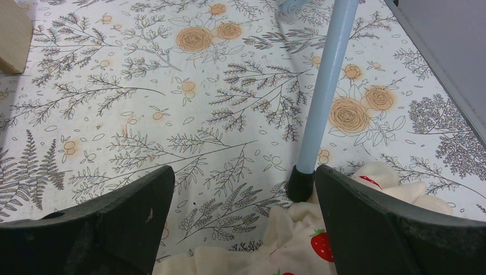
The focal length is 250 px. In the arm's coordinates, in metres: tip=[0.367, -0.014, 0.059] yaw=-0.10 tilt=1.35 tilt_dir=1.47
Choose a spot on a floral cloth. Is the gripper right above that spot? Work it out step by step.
Floral cloth: at (164, 82)
Going straight down, the gripper lands at: (243, 195)
Error right in the image ≈ -0.079 m
Error up in the image ≈ 0.112 m
Image right, in the arm's axes = (cos(yaw), sin(yaw)) = (cos(-0.10), sin(-0.10)) = (0.995, -0.100)
Image up, in the arm's axes = (-sin(yaw), cos(yaw)) = (0.100, 0.995)
Move = error right × image right + error up × image up = -0.079 × (0.995, -0.100) + 0.112 × (0.100, 0.995) = (-0.067, 0.119) m
New position = tip + move = (0.367, -0.014) + (-0.067, 0.119) = (0.300, 0.105) m
Distance to move = √((-0.067)² + 0.119²) = 0.137 m
Lined up (within 0.02 m)? 0.137 ≥ 0.02, so no
